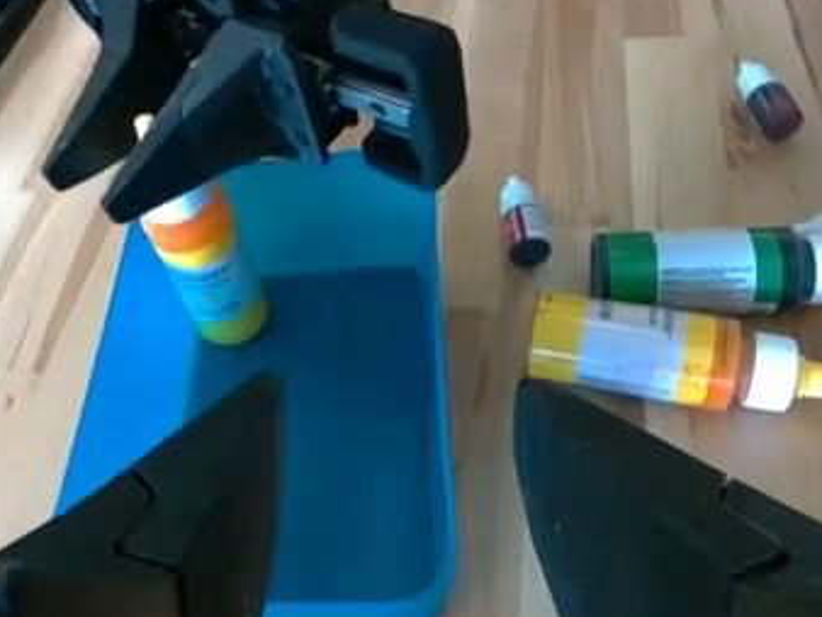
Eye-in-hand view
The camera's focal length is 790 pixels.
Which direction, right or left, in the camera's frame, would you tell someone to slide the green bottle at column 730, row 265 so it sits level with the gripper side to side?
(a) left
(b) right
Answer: (a)
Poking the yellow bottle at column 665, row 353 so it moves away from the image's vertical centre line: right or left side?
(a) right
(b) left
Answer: (b)
